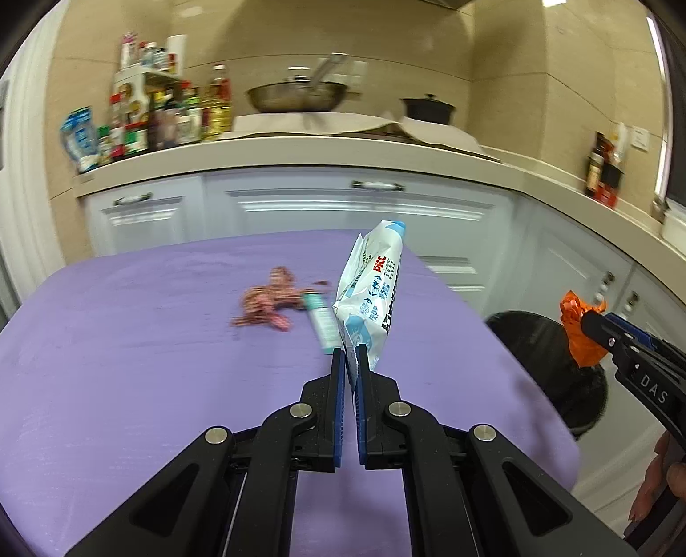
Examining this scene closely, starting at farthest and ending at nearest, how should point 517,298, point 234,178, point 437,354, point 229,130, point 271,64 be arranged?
point 271,64
point 229,130
point 517,298
point 234,178
point 437,354

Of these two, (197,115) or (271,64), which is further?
(271,64)

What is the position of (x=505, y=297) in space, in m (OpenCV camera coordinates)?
(0.493, 0.054, 0.722)

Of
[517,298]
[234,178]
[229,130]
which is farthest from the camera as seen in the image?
[229,130]

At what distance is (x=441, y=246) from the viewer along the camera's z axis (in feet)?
2.27

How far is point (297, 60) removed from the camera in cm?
82.3

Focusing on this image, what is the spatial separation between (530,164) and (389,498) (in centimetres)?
92.4

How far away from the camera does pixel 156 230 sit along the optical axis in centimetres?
55.6

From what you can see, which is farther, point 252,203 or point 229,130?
point 229,130

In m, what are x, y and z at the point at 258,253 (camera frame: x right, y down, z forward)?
(-0.134, -0.040, 0.416)

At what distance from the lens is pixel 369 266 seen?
157mm

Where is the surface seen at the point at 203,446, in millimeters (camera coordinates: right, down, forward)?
(-37, 44, 55)

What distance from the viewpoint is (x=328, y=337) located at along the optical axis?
0.863ft

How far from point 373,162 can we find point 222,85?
61.0cm

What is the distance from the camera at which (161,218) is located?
0.55 meters

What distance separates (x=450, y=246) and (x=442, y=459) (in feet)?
2.32

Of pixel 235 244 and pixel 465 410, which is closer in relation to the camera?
pixel 465 410

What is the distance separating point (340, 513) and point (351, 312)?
5.16 inches

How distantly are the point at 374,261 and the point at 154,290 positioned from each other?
0.32m

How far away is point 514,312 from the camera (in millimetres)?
439

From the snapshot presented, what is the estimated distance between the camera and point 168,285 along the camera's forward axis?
12.92 inches

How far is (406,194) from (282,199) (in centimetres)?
28.4

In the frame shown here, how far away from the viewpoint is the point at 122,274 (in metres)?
0.34
